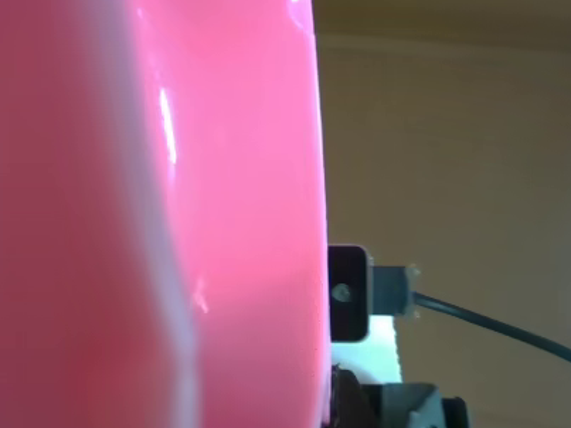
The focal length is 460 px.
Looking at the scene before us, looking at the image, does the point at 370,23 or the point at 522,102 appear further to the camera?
the point at 370,23

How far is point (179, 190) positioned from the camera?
8.6 centimetres

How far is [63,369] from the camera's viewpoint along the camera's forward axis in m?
0.083

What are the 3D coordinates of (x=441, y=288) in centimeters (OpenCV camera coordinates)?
(26.3, 12.5, 74.9)

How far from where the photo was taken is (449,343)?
2.413 feet

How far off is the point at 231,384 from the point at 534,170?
0.794 meters

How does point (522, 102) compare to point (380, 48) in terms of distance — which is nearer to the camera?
point (522, 102)

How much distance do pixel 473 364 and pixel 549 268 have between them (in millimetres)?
200

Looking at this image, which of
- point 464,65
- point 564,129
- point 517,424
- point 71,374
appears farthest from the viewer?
point 464,65

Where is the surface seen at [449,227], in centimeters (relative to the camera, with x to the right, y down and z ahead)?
(28.1, 2.3, 76.3)

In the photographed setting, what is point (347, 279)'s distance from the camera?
18.7cm

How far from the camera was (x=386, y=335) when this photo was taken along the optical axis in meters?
0.187

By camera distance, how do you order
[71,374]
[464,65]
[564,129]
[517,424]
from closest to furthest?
[71,374], [517,424], [564,129], [464,65]

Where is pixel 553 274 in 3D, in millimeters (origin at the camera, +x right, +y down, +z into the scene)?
(436, 98, 706)

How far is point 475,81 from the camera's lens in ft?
2.598

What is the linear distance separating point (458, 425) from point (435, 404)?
0.025m

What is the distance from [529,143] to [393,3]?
32.9 cm

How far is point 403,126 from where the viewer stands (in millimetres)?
814

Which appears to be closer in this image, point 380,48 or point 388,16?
point 388,16

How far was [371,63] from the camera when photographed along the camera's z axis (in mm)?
850

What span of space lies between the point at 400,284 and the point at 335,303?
0.029m

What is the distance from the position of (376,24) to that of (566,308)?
58.2 centimetres

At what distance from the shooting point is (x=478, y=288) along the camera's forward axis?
0.733 metres
